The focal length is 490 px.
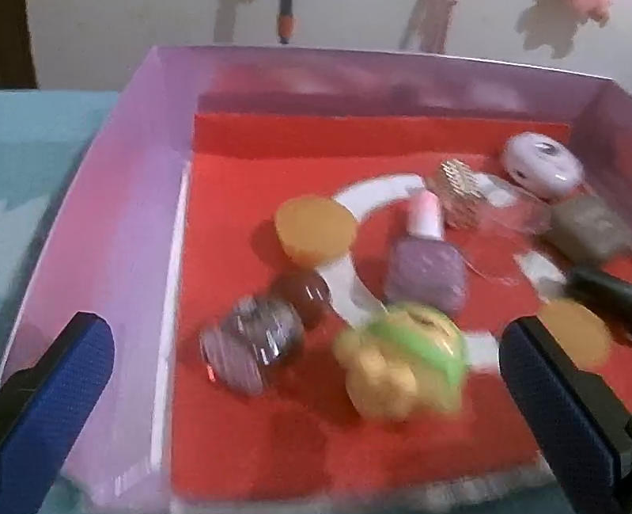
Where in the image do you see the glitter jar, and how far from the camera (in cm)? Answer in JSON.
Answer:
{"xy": [249, 351], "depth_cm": 16.1}

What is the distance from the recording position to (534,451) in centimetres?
16.5

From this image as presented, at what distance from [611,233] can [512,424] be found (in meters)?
0.131

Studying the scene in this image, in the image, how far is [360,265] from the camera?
0.234 metres

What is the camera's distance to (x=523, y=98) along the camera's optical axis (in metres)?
0.296

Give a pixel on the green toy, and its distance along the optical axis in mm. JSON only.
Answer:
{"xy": [407, 367], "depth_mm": 152}

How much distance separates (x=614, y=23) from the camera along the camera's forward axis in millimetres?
1055

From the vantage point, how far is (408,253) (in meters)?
0.213

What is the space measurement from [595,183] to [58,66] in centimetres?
129.8

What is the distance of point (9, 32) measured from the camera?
3.109ft

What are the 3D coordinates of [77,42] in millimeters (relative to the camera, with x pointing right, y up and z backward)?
(-631, 543, -1081)

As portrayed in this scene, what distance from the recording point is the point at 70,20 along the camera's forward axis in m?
1.037

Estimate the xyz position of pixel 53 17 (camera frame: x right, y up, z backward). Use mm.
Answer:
(-688, 600, -1024)

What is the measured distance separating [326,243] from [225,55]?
12.4cm

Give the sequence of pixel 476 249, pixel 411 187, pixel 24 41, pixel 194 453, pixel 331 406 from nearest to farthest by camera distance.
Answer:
pixel 194 453 < pixel 331 406 < pixel 476 249 < pixel 411 187 < pixel 24 41

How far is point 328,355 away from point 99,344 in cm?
10.5

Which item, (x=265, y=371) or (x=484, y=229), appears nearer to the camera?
(x=265, y=371)

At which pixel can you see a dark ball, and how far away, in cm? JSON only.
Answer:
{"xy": [304, 295], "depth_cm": 18.7}

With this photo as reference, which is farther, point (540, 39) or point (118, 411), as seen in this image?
point (540, 39)

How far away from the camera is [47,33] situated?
3.454ft
